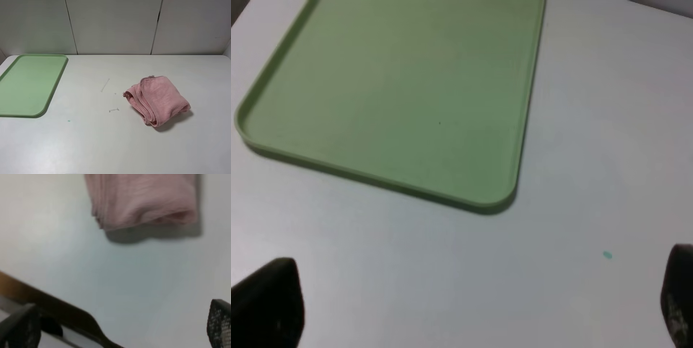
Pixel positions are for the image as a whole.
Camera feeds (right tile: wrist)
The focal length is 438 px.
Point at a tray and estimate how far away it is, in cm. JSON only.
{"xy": [397, 94], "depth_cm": 43.8}
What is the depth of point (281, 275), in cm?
10.1
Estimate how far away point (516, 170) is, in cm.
40.5
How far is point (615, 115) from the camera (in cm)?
46.9
